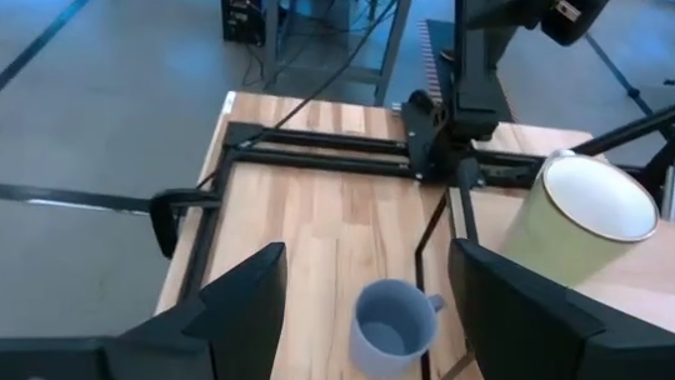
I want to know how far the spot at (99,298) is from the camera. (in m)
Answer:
About 1.31 m
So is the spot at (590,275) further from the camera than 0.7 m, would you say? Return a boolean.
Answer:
False
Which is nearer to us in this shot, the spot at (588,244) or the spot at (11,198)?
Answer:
The spot at (588,244)
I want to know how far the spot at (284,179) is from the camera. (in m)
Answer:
About 0.66 m
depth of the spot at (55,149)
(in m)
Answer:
About 1.71 m
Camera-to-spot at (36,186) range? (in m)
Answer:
About 1.57 m
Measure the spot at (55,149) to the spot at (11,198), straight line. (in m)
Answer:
About 0.28 m
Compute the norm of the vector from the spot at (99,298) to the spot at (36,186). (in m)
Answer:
About 0.61 m
